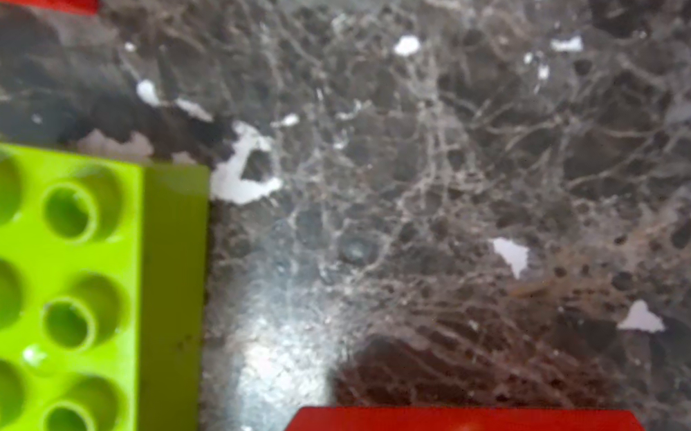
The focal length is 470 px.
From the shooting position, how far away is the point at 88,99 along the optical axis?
10.5 centimetres

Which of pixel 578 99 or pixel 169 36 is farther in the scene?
pixel 169 36

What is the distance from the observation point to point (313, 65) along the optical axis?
0.303ft

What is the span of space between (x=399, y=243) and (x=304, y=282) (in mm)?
20

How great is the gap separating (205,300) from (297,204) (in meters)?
0.03

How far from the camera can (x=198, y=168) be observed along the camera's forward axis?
96mm

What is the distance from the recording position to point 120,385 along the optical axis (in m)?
0.09

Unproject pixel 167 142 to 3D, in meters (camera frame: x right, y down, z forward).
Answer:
(-0.032, -0.013, 0.102)

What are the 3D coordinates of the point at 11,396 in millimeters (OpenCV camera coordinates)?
(-53, 29, 91)

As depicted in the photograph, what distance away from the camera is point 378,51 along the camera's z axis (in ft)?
0.29

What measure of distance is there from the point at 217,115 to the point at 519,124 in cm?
5.7

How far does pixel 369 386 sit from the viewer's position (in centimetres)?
9.4

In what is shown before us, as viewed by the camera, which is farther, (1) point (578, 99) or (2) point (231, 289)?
(2) point (231, 289)

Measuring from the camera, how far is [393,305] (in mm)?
92

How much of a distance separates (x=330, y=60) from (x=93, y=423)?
0.07 metres

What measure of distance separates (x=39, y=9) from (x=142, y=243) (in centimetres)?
5.1

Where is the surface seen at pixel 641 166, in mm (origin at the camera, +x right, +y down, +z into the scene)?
(54, -9, 76)

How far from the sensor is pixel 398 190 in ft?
0.29

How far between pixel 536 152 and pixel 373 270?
0.124 feet

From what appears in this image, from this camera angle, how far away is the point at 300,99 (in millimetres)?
93
